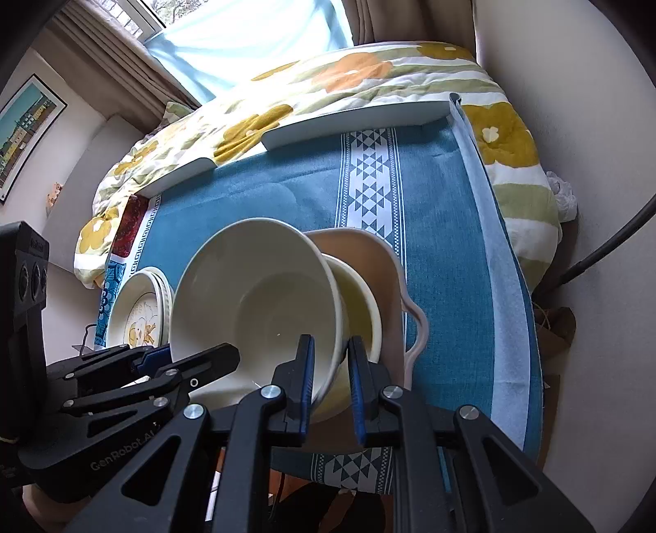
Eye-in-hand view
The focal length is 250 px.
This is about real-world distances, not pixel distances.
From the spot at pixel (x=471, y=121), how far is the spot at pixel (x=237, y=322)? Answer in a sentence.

I'd say 629 mm.

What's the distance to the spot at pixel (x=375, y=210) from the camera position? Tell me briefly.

Depth: 241 mm.

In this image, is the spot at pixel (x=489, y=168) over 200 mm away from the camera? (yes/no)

Yes.

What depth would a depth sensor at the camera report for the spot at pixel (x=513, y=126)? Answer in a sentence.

The depth is 376 mm.

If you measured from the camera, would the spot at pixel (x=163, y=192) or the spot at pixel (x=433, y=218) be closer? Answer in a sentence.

That would be the spot at pixel (x=433, y=218).

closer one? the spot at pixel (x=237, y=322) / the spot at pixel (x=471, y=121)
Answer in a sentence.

The spot at pixel (x=237, y=322) is closer to the camera.

